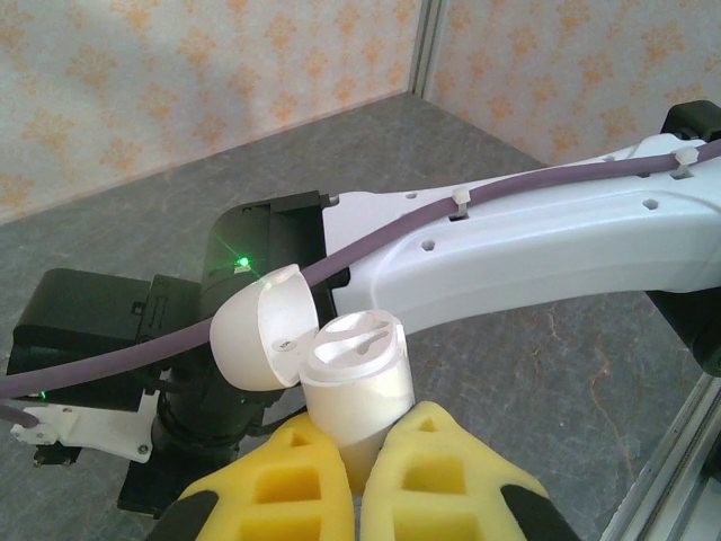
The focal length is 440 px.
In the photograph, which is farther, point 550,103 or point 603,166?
point 550,103

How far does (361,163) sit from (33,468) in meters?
0.579

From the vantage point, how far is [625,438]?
1.432ft

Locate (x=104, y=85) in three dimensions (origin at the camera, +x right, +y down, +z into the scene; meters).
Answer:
(-0.326, -0.242, 0.570)

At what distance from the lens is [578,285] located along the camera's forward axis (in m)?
0.200

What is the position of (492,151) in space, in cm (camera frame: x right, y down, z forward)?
(25.3, -22.0, 81.0)

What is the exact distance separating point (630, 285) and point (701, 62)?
0.622 metres

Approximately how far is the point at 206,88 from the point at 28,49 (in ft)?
0.734

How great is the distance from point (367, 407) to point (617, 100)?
81.7 centimetres

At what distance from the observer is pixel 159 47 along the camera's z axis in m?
0.590

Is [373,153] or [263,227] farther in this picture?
[373,153]

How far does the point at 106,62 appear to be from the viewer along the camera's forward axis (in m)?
0.557

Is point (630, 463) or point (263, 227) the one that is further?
point (630, 463)

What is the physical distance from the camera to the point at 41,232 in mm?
564

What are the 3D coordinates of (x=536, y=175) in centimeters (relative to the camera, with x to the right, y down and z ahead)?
(8.1, -4.3, 19.6)

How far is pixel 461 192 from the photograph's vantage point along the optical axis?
192 mm

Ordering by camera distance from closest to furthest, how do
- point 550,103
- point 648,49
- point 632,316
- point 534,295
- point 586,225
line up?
point 586,225 → point 534,295 → point 632,316 → point 648,49 → point 550,103

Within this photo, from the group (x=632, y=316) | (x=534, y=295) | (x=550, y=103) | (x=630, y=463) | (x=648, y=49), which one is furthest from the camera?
(x=550, y=103)

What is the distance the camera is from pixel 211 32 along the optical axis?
2.049 feet

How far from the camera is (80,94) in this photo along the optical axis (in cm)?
55.8

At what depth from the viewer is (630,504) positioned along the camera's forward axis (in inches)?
15.48

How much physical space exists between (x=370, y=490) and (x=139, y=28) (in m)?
0.666

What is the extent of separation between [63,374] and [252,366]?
0.129m
